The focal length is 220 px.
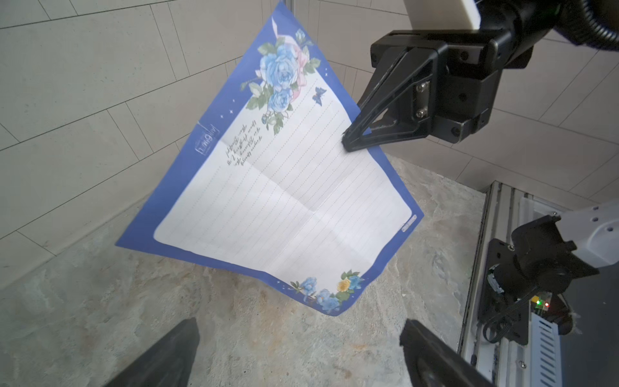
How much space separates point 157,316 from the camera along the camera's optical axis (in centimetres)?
38.3

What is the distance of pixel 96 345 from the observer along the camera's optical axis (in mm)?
353

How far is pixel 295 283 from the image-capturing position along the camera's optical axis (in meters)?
0.23

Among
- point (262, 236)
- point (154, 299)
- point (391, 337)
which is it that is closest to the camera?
point (262, 236)

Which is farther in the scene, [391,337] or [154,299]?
[154,299]

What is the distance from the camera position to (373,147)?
0.649 feet

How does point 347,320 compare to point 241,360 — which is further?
point 347,320

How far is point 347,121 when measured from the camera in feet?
0.57

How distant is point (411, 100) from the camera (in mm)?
175

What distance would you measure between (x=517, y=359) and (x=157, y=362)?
533 millimetres

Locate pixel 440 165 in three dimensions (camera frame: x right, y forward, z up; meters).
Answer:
(0.446, 0.679, 0.119)

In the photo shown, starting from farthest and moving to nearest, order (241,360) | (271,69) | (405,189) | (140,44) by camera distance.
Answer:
(140,44)
(241,360)
(405,189)
(271,69)

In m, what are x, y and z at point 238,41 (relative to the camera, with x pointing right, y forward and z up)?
(-0.168, 0.598, 0.426)

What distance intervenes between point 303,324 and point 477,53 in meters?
0.39

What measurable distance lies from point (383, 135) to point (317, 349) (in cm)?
33.2

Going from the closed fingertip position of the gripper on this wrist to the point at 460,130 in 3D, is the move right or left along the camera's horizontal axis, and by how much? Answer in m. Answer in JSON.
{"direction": "right", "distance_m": 0.128}

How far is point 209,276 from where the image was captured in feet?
1.41

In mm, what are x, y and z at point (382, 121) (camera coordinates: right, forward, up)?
(79, 203, 74)

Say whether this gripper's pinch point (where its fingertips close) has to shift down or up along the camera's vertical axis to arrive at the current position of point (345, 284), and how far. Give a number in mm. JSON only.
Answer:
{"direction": "down", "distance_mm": 34}

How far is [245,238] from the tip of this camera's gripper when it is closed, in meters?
0.11

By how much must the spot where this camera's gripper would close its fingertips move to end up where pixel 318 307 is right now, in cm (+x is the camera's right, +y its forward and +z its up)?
(2.4, 16.1, -6.1)

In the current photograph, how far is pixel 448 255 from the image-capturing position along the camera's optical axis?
0.47 m

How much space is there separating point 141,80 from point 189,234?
1.559 ft

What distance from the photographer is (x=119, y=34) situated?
0.40 meters

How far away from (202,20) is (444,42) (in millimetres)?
564

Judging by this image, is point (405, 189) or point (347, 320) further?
point (347, 320)

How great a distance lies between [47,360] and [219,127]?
48.9cm
